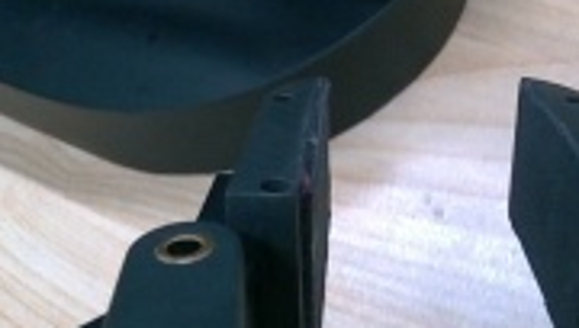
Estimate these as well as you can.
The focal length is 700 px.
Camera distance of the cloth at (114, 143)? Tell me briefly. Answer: The camera can't see the cloth from here.
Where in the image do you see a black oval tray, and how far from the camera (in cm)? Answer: (416, 1), 17.1 cm
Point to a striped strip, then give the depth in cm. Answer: This image doesn't seem to have a striped strip in it.
